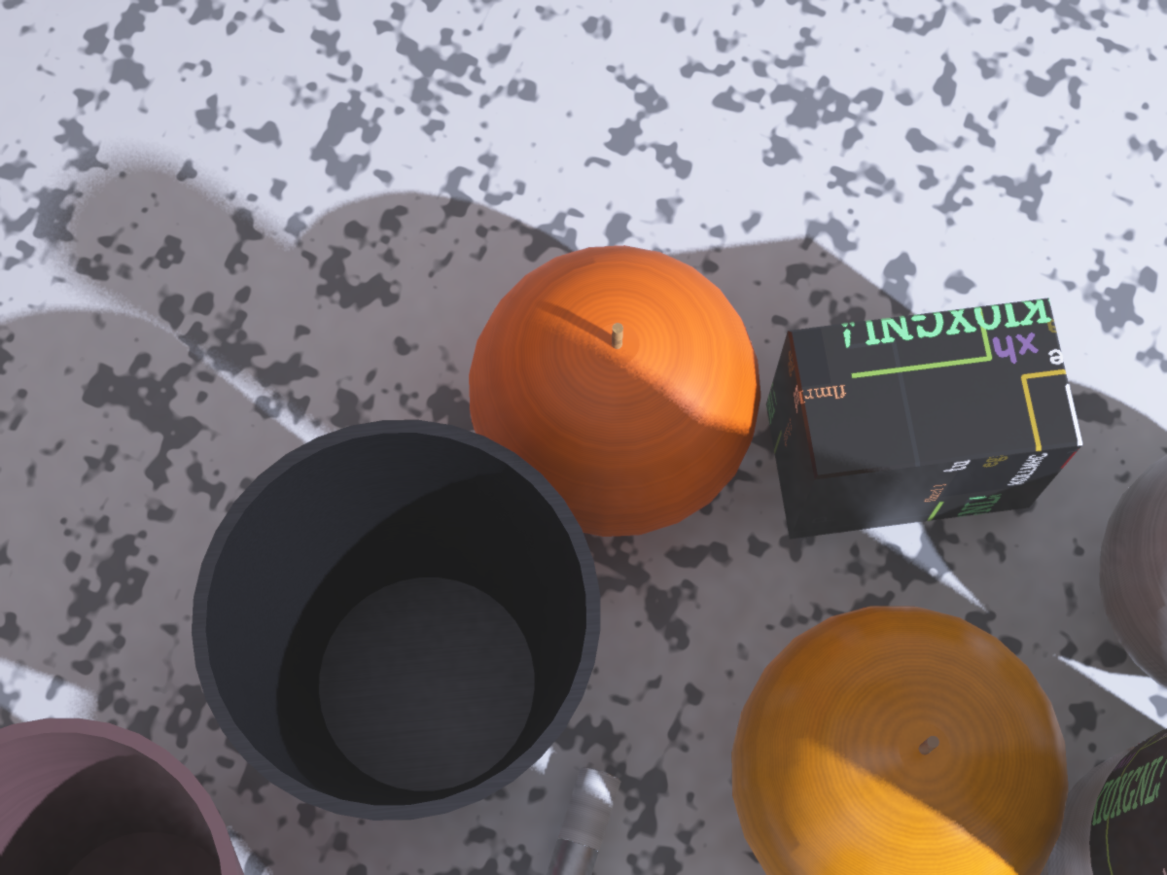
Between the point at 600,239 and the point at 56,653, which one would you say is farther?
the point at 600,239

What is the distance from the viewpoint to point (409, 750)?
45.9 centimetres

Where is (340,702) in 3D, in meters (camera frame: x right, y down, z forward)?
(-0.061, 0.066, 0.463)

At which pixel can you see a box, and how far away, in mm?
[920,417], 431 mm

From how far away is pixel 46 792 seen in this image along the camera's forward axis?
1.340ft

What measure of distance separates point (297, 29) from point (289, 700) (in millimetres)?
200

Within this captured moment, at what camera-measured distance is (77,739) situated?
38.0cm

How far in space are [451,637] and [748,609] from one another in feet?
0.250

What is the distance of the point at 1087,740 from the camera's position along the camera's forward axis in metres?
0.464

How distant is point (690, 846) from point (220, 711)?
5.25 inches

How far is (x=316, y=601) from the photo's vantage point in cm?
45.0

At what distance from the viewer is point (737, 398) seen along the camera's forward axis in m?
0.436

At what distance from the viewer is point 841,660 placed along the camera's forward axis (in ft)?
1.334

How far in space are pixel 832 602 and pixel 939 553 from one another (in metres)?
0.031

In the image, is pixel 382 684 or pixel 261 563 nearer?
pixel 261 563

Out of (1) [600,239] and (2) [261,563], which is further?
(1) [600,239]

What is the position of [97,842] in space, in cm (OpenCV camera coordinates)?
(-11.8, 9.8, 44.9)

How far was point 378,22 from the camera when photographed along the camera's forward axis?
1.727 feet
